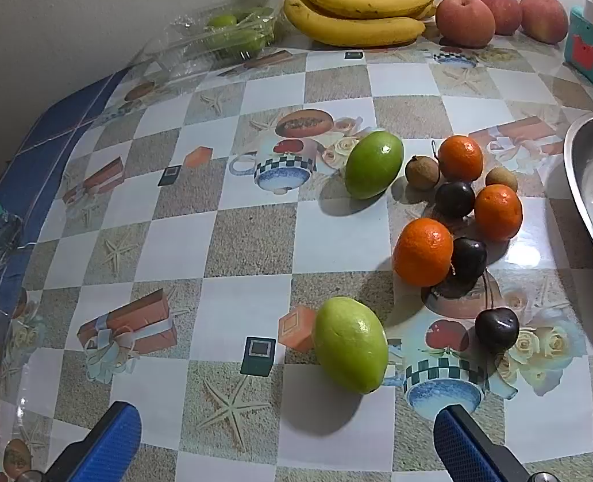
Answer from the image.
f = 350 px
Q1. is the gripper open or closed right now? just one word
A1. open

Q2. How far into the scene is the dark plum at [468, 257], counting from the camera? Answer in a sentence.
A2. Relative to the camera, the dark plum at [468, 257] sits at a depth of 194 millimeters.

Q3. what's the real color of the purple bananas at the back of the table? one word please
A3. yellow

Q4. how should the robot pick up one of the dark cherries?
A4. grip it lightly around the fruit so it doesn't get squashed or lose its stem.

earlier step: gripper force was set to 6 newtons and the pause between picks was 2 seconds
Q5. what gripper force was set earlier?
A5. 6 newtons

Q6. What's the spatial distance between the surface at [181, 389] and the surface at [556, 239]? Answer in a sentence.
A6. The surface at [556, 239] lies at a distance from the surface at [181, 389] of about 282 millimeters.

